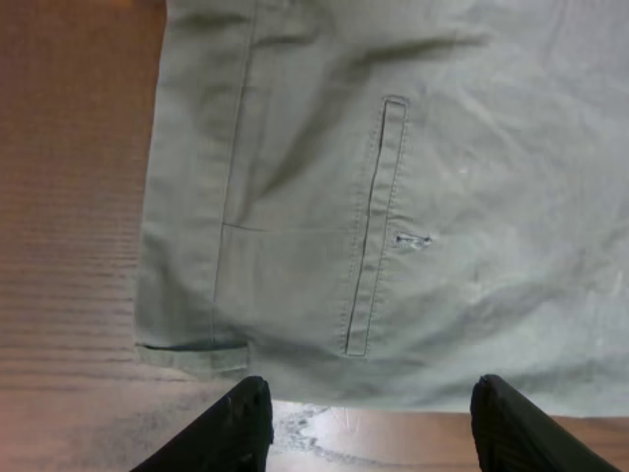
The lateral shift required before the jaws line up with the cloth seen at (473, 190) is 5.7 centimeters to the right.
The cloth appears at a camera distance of 24.6 centimeters.
